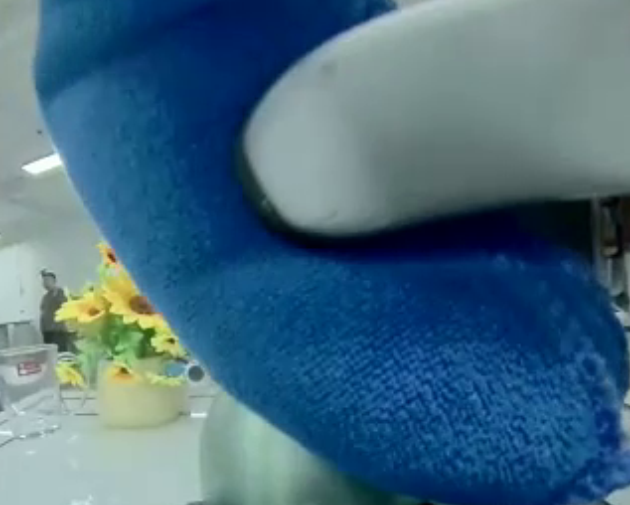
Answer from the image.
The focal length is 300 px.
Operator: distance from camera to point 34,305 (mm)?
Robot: 3731 millimeters.
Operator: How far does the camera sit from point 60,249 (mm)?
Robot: Around 3960 millimeters.
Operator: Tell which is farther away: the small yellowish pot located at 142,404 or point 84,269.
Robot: Point 84,269, by depth.
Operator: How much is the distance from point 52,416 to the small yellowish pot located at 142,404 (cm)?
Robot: My estimate is 11.6 centimeters.
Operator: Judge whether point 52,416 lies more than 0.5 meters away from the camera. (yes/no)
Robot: No
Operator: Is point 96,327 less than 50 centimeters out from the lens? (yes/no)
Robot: Yes
